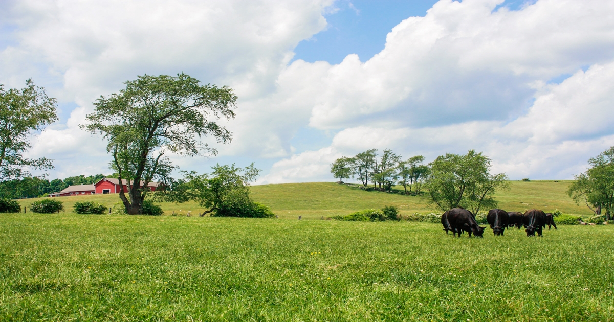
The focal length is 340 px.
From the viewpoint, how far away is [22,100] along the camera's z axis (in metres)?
38.9

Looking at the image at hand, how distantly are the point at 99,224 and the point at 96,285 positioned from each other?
685 inches

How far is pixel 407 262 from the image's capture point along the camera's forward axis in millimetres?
8945

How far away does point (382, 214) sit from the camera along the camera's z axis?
44875 millimetres

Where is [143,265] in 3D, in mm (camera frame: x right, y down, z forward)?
(-4091, 2610, 8398)

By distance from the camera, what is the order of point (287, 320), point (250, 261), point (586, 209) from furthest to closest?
point (586, 209) → point (250, 261) → point (287, 320)

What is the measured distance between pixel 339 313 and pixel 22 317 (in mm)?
4507

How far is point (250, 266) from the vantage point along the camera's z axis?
8297 millimetres

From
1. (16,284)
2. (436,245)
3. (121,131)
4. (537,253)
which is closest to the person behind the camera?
(16,284)

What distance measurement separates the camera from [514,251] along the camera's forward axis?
11.3 meters

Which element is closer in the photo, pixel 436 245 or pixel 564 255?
pixel 564 255

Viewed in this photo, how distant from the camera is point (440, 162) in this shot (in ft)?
181

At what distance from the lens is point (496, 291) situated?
6145mm

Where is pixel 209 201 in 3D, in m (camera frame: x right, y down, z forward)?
(-12.61, 5.20, 43.56)

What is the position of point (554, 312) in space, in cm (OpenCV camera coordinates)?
(368, 225, 500)

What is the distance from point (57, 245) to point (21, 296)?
22.4 feet

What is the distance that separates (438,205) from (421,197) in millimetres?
2728

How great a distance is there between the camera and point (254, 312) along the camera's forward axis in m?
5.20

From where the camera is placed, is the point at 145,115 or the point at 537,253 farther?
the point at 145,115

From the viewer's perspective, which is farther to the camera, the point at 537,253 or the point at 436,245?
the point at 436,245

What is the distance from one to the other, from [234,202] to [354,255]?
114 feet

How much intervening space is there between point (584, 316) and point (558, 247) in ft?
30.5

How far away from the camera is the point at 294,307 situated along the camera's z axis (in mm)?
5414
